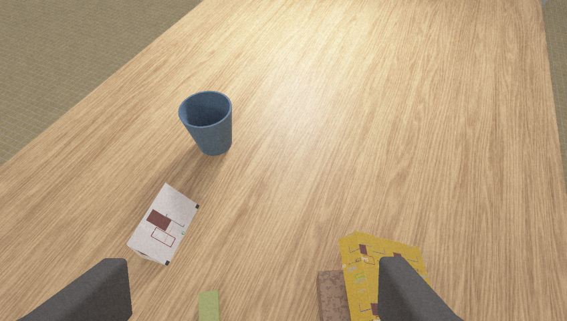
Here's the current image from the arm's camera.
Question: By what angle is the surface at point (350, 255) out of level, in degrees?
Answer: 56

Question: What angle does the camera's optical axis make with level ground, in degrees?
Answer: 53

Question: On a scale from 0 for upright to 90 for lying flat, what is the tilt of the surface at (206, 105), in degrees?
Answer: 9

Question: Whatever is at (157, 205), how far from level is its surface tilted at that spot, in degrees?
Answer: 48

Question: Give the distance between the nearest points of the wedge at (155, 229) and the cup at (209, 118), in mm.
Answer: 81

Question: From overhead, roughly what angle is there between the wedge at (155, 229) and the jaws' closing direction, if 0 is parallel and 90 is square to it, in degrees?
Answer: 73

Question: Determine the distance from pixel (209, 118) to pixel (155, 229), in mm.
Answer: 199

